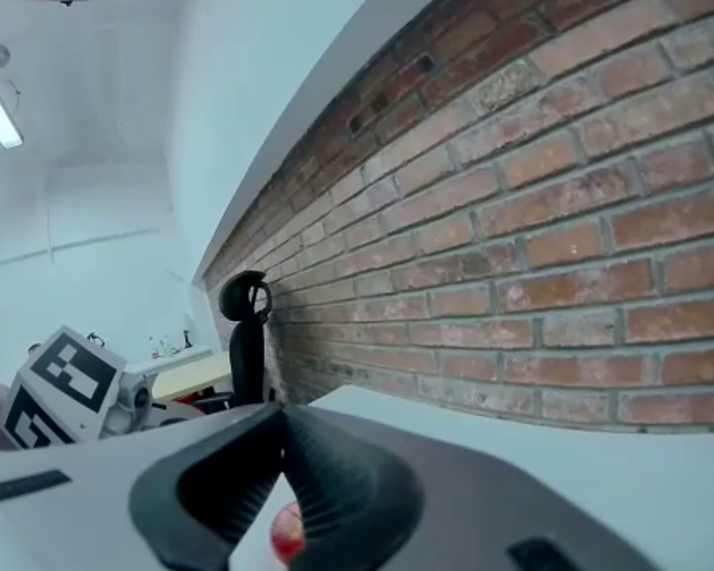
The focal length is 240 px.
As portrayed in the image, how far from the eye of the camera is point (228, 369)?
1.10 metres

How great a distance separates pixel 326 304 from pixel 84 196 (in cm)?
264.0

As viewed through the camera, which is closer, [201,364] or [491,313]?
[491,313]

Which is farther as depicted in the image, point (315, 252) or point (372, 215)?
point (315, 252)

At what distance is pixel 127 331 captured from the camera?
56.62 inches

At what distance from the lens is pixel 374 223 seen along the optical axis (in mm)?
506

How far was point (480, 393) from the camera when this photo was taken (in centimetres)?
40.6

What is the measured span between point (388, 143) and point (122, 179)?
2.74 meters

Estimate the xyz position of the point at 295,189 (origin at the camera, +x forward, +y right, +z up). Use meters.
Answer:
(0.669, -0.174, 0.290)

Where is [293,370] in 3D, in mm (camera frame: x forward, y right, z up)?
(916, -247, -351)

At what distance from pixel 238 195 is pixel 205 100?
54.5 centimetres

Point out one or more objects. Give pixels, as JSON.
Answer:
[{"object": "apple", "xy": [287, 530]}]

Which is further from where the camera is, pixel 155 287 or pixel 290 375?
pixel 155 287

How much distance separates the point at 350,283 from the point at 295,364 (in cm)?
49.2

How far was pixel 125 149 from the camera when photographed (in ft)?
5.21

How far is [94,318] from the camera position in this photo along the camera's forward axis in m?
1.23

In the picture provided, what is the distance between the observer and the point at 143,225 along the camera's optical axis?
1677 mm

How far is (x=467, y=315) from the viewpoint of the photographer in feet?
1.33
